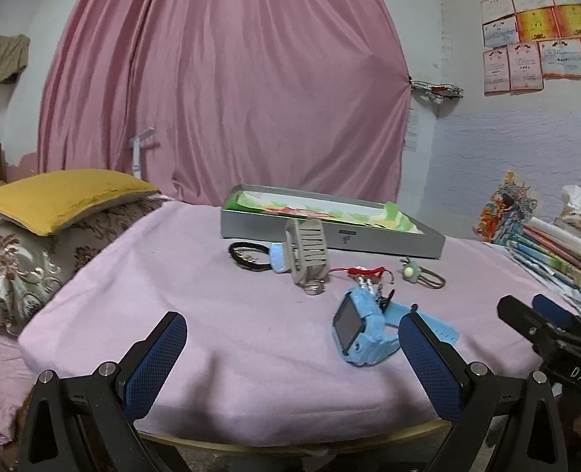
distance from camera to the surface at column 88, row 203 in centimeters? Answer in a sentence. From the viewpoint of this photo, the surface at column 88, row 203 is 45.5 cm away.
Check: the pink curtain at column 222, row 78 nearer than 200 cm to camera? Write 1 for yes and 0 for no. 1
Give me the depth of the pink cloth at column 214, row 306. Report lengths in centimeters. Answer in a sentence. The pink cloth at column 214, row 306 sits 19.1 cm from the camera.
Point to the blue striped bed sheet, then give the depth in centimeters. I can't see the blue striped bed sheet here.
